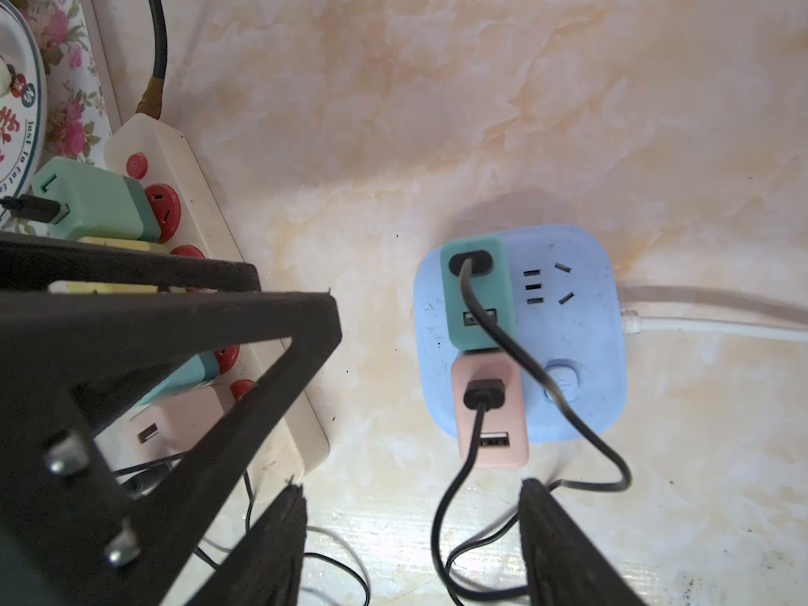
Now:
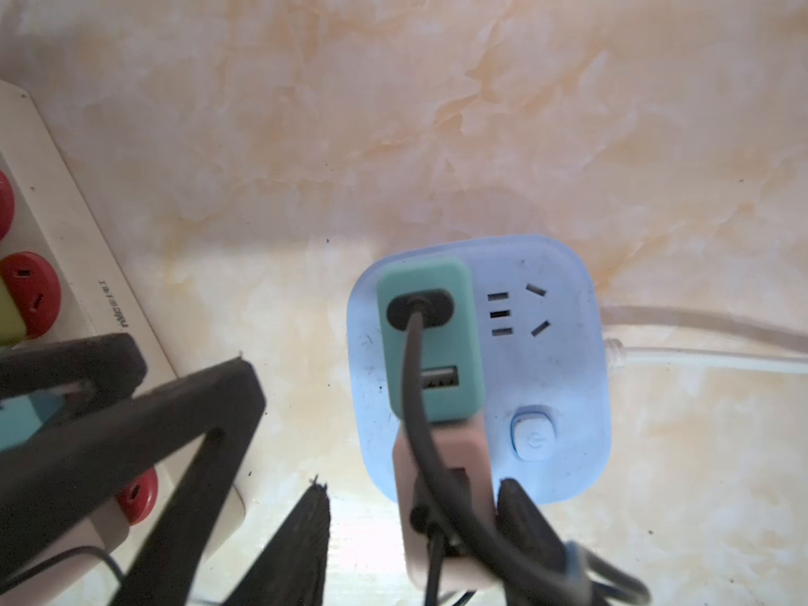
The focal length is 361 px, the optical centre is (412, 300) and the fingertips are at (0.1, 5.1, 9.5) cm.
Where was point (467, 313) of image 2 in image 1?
[503, 271]
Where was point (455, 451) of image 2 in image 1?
[493, 367]
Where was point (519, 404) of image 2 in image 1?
[548, 358]
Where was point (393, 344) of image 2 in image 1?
[452, 285]
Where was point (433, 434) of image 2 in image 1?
[478, 358]
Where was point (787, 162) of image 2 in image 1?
[794, 160]
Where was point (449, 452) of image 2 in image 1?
[489, 367]
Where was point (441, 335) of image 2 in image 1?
[484, 284]
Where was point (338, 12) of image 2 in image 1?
[408, 61]
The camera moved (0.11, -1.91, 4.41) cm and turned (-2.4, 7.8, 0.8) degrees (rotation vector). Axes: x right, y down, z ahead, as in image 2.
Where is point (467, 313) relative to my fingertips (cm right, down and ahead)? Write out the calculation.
Same point in image 1: (503, 271)
Lens distortion: small
Without the rotation = (503, 271) rotated by (2.4, -7.8, -0.8) degrees = (452, 256)
Parallax in y = 256 − 313 = -57 px
Pixels from centre = 256 − 300 = -44 px
Depth = (focal length × move down − pixels from centre × move ahead) / parallax = (361 × (-1.91) − (-44) × 4.41) / (-57) = (-689.51 − (-194.04)) / (-57) = -495.47 / (-57) = 8.7 cm
Right of the camera = (x − centre x) × depth / focal length = (467 − 412) × 8.7 / 361 = 1.3 cm
Down from the camera = (y − centre y) × depth / focal length = (313 − 300) × 8.7 / 361 = 0.3 cm
Offset = (right, down, depth) − fingertips = (1.3, 0.3, 8.7) − (0.1, 5.1, 9.5) = (1.2, -4.8, -0.8) cm
If I closed now, would that point be between the fingertips? no
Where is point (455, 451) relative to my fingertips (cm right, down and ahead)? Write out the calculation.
Same point in image 1: (493, 367)
Lens distortion: small
Without the rotation = (493, 367) rotated by (2.4, -7.8, -0.8) degrees = (443, 349)
Parallax in y = 349 − 451 = -102 px
Pixels from centre = 349 − 300 = 49 px
Depth = (focal length × move down − pixels from centre × move ahead) / parallax = (361 × (-1.91) − 49 × 4.41) / (-102) = (-689.51 − 216.09) / (-102) = -905.6 / (-102) = 8.9 cm
Right of the camera ≈ 1.1 cm
Down from the camera ≈ 3.5 cm
Offset = (right, down, depth) − fingertips = (1.1, 3.5, 8.9) − (0.1, 5.1, 9.5) = (1.0, -1.6, -0.6) cm
If I closed now, would that point be between the fingertips? maybe
